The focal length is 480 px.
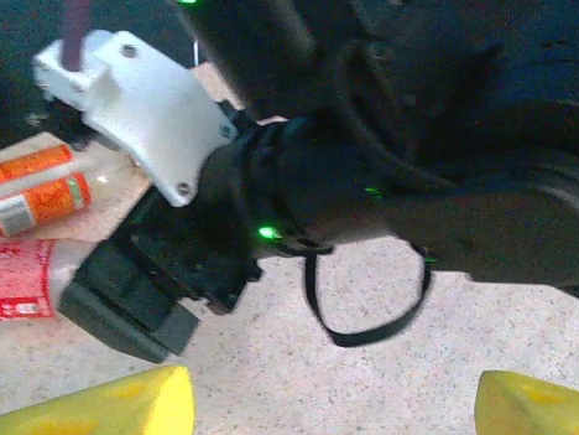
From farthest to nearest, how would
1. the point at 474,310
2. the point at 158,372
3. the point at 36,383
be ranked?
the point at 474,310
the point at 36,383
the point at 158,372

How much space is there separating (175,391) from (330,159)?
0.100m

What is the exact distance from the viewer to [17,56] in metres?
0.427

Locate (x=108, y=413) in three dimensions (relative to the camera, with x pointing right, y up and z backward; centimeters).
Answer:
(-2.7, -2.9, -7.3)

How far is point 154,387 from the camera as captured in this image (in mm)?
81

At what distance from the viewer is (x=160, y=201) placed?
0.707 feet

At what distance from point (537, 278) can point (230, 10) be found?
11.2 cm

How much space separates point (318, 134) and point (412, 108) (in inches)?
1.74

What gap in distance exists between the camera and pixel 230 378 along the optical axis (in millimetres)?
404

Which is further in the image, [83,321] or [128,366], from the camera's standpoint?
[128,366]

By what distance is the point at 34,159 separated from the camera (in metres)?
0.416

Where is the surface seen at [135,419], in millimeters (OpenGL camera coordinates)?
(-22, -29, -71)

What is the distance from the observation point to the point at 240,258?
0.743 feet

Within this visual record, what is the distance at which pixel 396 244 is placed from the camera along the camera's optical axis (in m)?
0.493

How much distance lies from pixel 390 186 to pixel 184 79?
0.129 meters

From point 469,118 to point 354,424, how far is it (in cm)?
34.5

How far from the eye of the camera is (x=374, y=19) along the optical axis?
128 millimetres

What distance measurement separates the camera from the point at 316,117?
0.576ft

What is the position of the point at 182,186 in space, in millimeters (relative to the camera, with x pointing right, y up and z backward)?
(-47, 14, -218)

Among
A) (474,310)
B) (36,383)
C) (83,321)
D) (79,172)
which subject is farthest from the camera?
(474,310)

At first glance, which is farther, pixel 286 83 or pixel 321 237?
pixel 321 237

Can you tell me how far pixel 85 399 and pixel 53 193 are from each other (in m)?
0.377

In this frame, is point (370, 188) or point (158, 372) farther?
point (370, 188)
